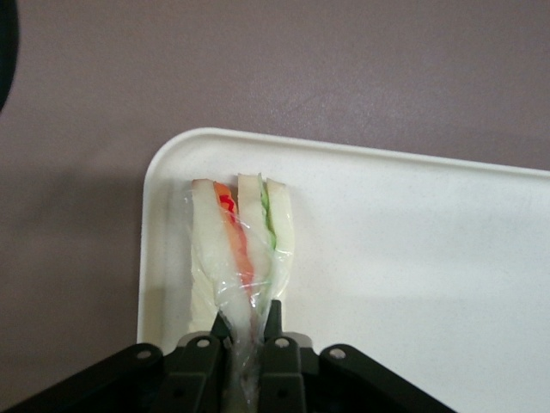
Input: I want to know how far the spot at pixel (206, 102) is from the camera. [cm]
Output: about 18.1 cm
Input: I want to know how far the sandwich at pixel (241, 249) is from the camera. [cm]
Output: about 15.2 cm
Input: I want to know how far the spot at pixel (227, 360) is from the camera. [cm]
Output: about 12.7 cm
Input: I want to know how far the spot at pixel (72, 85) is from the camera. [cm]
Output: about 17.1 cm
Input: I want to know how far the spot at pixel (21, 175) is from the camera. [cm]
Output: about 17.6 cm
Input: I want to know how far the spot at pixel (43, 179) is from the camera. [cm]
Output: about 17.7 cm
